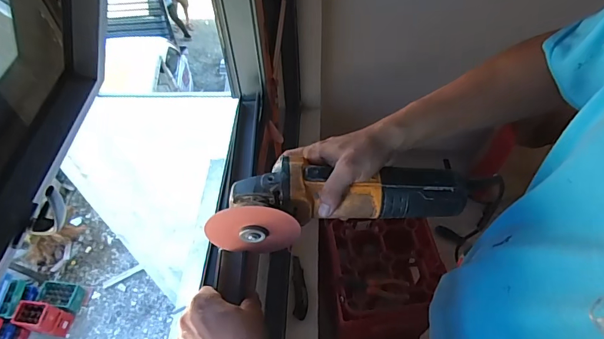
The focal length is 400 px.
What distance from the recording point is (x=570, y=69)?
367 mm

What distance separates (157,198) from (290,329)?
5.097ft

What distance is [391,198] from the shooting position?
0.434 metres

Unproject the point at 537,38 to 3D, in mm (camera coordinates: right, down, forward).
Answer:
(246, -137, 414)

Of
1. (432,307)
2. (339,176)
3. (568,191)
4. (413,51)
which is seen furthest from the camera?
(413,51)

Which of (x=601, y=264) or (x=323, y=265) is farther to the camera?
(x=323, y=265)

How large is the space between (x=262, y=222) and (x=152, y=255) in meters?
2.506

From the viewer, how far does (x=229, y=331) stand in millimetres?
354

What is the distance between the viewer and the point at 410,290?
101.9 centimetres

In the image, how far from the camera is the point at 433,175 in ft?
1.466

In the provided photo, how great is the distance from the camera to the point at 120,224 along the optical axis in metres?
2.413

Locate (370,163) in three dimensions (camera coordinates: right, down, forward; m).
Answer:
(0.070, -0.006, 0.409)

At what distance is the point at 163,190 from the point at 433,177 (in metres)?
2.089

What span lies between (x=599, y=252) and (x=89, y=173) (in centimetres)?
222.9

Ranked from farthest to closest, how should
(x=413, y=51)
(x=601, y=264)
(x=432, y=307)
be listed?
(x=413, y=51) → (x=432, y=307) → (x=601, y=264)

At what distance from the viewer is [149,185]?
2269 mm

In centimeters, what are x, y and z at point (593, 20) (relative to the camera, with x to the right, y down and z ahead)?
(27.0, -13.9, 36.8)

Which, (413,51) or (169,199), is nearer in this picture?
(413,51)

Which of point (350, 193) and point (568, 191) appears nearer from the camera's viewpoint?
point (568, 191)

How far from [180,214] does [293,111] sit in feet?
4.202

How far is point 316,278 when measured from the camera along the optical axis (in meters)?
1.084

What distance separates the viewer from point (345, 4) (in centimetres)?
121.1

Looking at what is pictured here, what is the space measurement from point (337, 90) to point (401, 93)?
26.4cm
